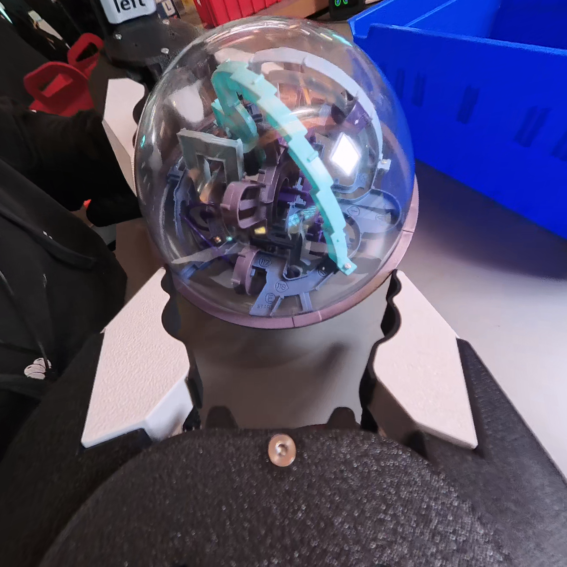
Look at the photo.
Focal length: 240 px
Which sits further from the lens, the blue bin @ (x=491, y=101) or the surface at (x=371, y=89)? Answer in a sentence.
Between the blue bin @ (x=491, y=101) and the surface at (x=371, y=89), the one that lies farther from the camera is the blue bin @ (x=491, y=101).
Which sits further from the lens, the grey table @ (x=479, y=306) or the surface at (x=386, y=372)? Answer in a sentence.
Between the grey table @ (x=479, y=306) and the surface at (x=386, y=372), the one that lies farther from the camera is the grey table @ (x=479, y=306).
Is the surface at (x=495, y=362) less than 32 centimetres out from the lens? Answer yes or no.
yes
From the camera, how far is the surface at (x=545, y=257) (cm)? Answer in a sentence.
The camera sees the surface at (x=545, y=257) at a depth of 17.1 centimetres.
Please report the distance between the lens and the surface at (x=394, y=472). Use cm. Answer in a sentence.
From the lens, the surface at (x=394, y=472) is about 4.6 centimetres away.
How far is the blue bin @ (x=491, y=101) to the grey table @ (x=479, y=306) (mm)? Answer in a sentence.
As the crow flies, the blue bin @ (x=491, y=101) to the grey table @ (x=479, y=306) is 140 millimetres.
